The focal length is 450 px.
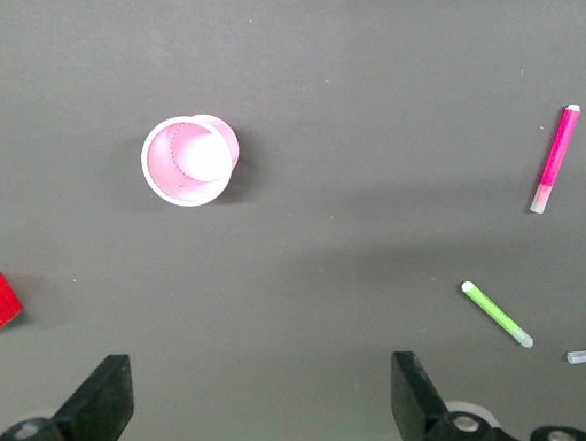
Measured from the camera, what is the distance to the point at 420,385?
0.411 ft

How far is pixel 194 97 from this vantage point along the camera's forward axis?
20.31 inches

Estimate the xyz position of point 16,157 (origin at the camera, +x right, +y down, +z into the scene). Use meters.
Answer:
(-0.336, -0.076, 0.534)

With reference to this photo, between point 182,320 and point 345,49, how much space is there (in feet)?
1.316

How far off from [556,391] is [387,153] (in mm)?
429

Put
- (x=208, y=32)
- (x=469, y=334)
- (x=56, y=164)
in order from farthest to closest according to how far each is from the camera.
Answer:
(x=469, y=334) > (x=56, y=164) > (x=208, y=32)

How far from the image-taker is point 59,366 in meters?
0.619

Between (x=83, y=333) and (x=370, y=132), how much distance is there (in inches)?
18.31

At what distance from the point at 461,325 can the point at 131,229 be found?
45.5 cm

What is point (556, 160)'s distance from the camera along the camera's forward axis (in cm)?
53.0

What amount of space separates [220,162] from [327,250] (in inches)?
6.86

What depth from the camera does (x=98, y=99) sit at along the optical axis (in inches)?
20.29

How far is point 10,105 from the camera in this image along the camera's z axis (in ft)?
1.695

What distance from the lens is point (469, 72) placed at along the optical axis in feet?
1.674

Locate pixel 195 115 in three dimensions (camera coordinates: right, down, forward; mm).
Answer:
(-115, -124, 522)

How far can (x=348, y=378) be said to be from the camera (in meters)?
0.626

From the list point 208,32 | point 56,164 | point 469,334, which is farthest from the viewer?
point 469,334

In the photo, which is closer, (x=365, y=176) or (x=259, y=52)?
(x=259, y=52)

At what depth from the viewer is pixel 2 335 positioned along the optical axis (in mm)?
604

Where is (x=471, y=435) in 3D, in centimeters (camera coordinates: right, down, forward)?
(4.1, 4.9, 10.1)

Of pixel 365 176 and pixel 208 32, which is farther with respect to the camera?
pixel 365 176

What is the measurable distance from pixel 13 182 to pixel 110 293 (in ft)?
0.600

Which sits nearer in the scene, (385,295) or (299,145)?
(299,145)
